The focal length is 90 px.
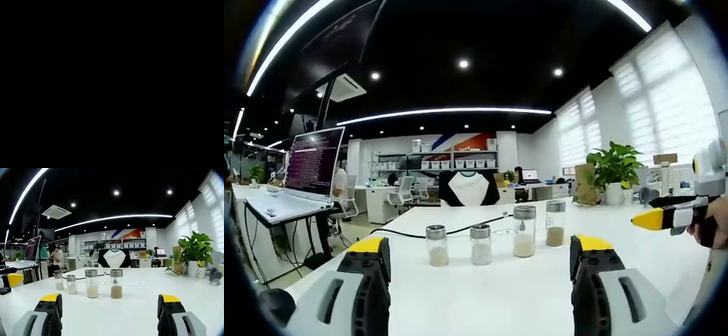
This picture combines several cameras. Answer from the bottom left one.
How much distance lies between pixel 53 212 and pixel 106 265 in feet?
9.326

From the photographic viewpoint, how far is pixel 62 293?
339 mm

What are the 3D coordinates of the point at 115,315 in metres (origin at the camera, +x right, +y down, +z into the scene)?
(0.013, 0.193, 0.212)

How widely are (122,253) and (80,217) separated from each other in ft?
12.374

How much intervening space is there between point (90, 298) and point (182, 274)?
2.386 feet

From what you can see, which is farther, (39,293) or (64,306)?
(39,293)

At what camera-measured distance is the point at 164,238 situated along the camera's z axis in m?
4.668

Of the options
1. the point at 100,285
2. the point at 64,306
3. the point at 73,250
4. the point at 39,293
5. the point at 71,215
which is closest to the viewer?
the point at 64,306

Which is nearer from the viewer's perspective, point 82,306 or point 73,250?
point 82,306

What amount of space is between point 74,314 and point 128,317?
0.167 m

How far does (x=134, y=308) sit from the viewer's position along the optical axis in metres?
0.243

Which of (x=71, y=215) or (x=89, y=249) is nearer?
(x=71, y=215)

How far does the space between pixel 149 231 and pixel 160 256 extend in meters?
2.507

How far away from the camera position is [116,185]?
6.495ft

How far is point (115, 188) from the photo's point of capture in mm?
2156

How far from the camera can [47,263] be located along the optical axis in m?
1.772

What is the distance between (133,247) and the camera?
4926mm

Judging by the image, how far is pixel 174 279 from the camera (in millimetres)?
467

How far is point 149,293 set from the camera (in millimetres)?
351

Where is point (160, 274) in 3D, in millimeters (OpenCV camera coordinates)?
(437, 191, 663)

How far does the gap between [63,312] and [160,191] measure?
3.323 metres

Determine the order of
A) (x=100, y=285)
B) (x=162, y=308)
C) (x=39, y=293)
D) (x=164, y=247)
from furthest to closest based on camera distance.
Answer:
(x=164, y=247), (x=100, y=285), (x=39, y=293), (x=162, y=308)

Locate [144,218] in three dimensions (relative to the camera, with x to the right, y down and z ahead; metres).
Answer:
(1.760, -1.856, 4.263)
